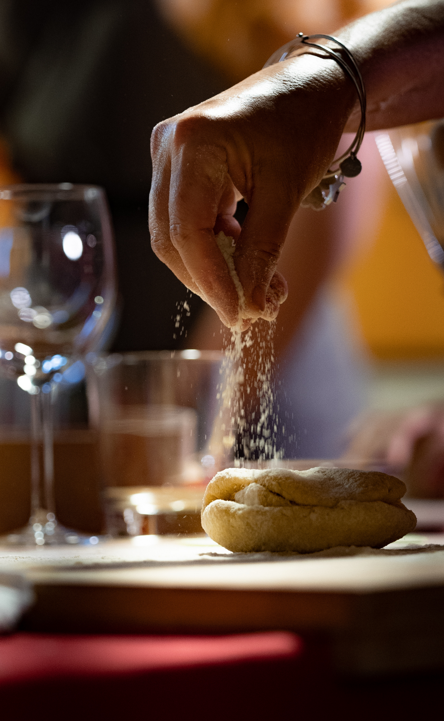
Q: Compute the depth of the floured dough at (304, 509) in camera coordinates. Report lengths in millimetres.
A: 663 millimetres.
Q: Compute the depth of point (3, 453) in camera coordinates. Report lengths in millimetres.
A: 928 millimetres.
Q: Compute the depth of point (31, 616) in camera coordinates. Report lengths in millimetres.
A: 542 millimetres.
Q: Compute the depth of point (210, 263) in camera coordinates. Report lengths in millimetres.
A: 631 millimetres.
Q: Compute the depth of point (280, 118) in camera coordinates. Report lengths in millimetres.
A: 648 millimetres.
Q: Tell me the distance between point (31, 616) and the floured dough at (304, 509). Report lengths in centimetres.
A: 17.5 centimetres.
